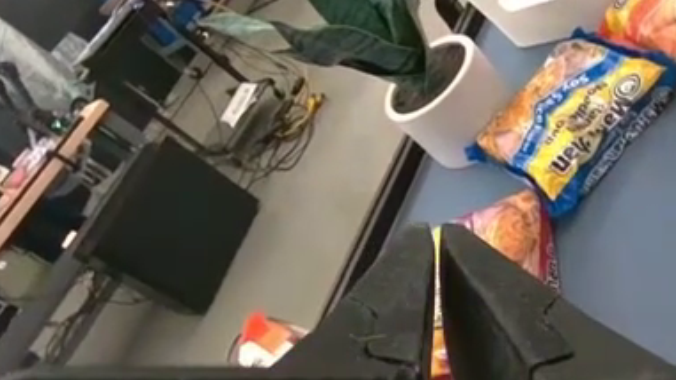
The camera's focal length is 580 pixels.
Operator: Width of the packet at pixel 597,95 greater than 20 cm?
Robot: Nope.
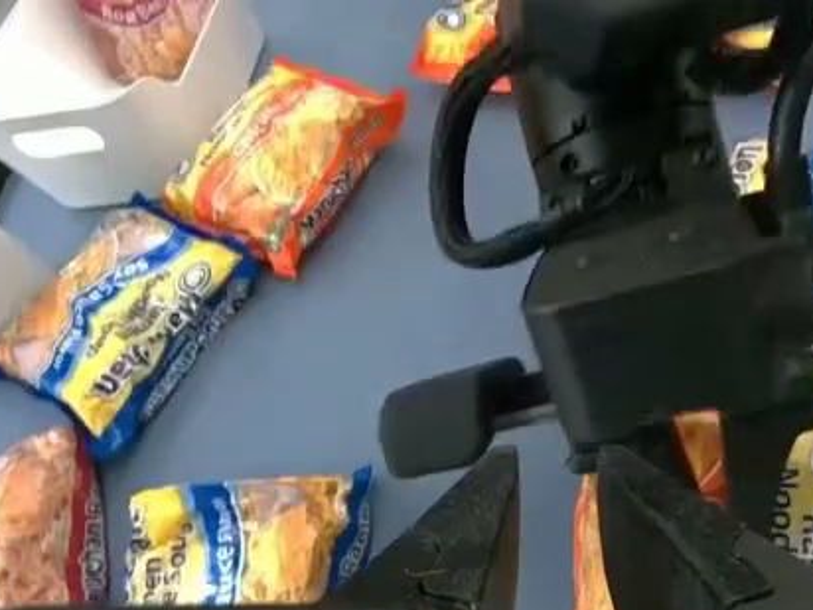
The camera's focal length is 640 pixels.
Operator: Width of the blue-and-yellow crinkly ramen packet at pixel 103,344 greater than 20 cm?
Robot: Nope.
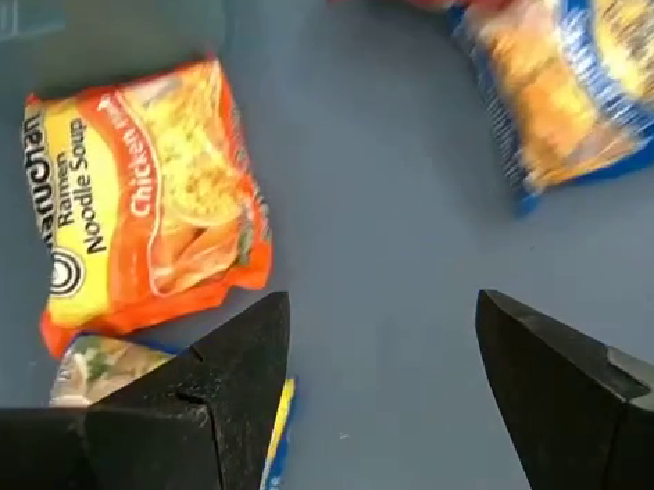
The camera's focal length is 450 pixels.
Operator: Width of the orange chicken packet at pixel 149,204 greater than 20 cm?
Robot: Nope.
